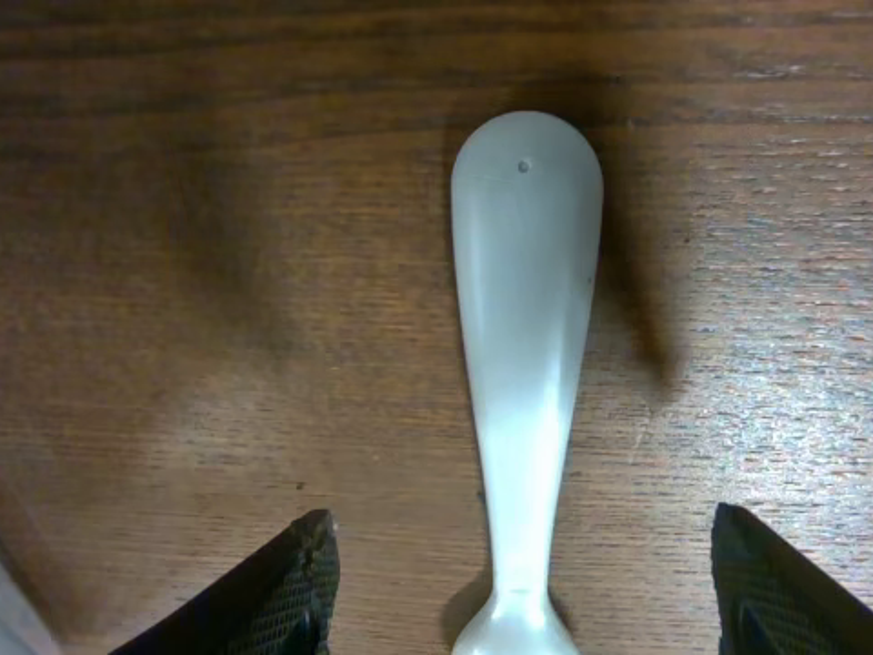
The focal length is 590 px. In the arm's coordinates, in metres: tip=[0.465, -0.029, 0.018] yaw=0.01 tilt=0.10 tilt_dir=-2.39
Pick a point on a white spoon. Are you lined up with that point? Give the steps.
White spoon: pixel (528, 181)
Spot straight below the gripper: (516, 468)
Offset right in the picture ≈ 0.001 m
Offset up in the picture ≈ 0.054 m
Picture right, in the arm's axes = (cos(yaw), sin(yaw)) = (cos(0.01), sin(0.01)) = (1.000, 0.010)
Picture up, in the arm's axes = (-sin(yaw), cos(yaw)) = (-0.010, 1.000)
Move = offset right · picture right + offset up · picture up = 0.001 · (1.000, 0.010) + 0.054 · (-0.010, 1.000) = (0.000, 0.054) m
Goal = tip + move = (0.465, -0.029) + (0.000, 0.054) = (0.465, 0.025) m
Distance to move = √(0.000² + 0.054²) = 0.054 m
Lined up (within 0.02 m)? 0.054 ≥ 0.02, so no
